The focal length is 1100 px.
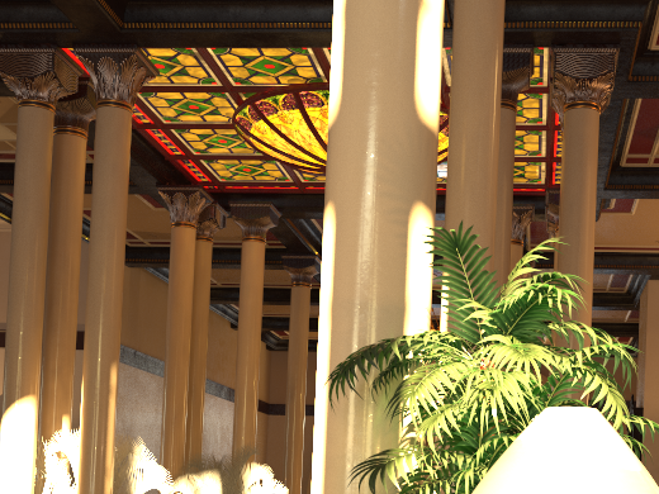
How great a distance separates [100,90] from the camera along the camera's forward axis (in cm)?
1209

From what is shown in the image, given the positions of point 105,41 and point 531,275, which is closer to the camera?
point 105,41

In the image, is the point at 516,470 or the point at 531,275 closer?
the point at 516,470

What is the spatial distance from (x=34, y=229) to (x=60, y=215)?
865mm

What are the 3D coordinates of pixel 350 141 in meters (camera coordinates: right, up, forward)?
(0.06, 0.31, 3.50)

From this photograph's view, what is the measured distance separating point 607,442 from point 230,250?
19.9m

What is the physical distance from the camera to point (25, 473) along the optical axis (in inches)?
448

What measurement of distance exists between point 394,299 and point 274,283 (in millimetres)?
21635

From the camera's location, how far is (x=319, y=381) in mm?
3407

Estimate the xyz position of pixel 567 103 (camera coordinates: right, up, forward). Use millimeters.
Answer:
(2340, 1412, 11243)

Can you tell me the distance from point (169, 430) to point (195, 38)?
6.44 metres

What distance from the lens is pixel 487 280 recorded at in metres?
2.99

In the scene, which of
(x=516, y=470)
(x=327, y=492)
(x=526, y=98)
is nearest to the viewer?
(x=516, y=470)

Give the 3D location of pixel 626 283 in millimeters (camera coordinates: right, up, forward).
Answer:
(6239, -695, 23018)

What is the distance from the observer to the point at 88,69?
12.1m

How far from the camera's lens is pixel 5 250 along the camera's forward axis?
2117 cm

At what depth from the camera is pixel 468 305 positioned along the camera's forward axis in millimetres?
3002

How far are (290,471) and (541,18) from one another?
1123 centimetres

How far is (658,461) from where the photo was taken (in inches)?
800

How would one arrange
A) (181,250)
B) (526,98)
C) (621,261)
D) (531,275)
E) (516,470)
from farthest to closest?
(531,275), (621,261), (181,250), (526,98), (516,470)

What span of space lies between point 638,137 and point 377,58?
1159cm

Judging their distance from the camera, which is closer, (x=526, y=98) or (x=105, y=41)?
(x=105, y=41)

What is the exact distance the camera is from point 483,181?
7.62 m
